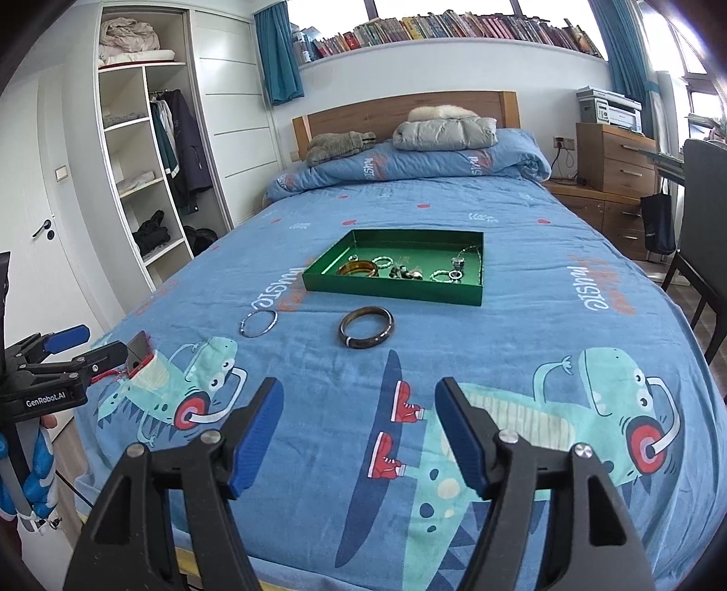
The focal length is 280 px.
Q: Which is nearer to the camera, would you say: the point at (218, 165) or the point at (142, 248)?
A: The point at (142, 248).
Q: I want to know how far the point at (166, 379) is from the camera. Give it in centimetres.
A: Around 37.5 centimeters.
Q: The point at (391, 155): more than 66 centimeters from the lens or not? (Y/N)
A: Y.
Q: What distance is the point at (231, 288) from the camera at in centimetres?
A: Around 58.9 centimeters.
Q: does the point at (294, 387) sit further than 56 centimeters away from the lens
(Y/N)
A: N.
Q: Estimate, in the real 3D scene, the distance from the point at (294, 387) to the point at (142, 248). Give it in centimetres.
A: Around 138.1 centimeters.
